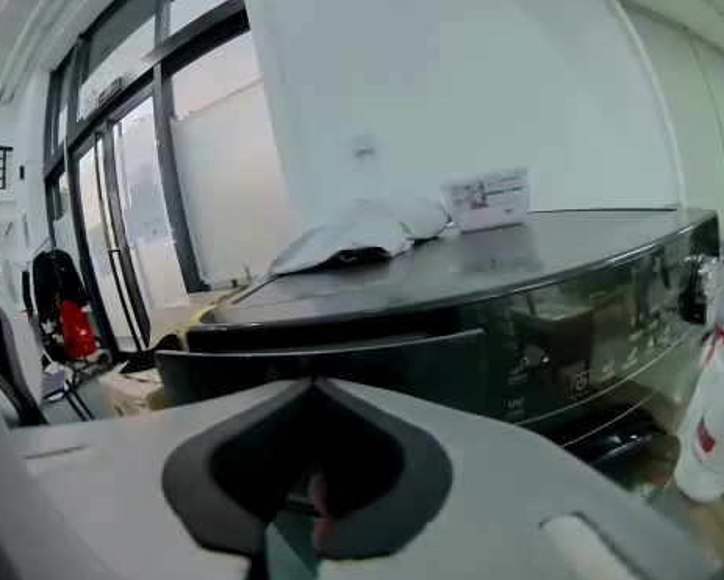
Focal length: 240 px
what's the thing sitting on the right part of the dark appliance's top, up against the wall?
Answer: it's a small whitish plastic tub with a printed label.
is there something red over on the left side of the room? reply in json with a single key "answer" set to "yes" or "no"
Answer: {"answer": "yes"}
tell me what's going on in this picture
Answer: a gripper with dark jaw pads is in front of a dark appliance with a control panel, with a few things on top of it and tall glass doors off to the left.
Judge whether the cloth at (354, 239) lies more than 40 cm away from the camera.
Answer: no
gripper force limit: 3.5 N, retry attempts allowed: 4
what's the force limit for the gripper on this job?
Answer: the gripper force limit is 3.5 N.
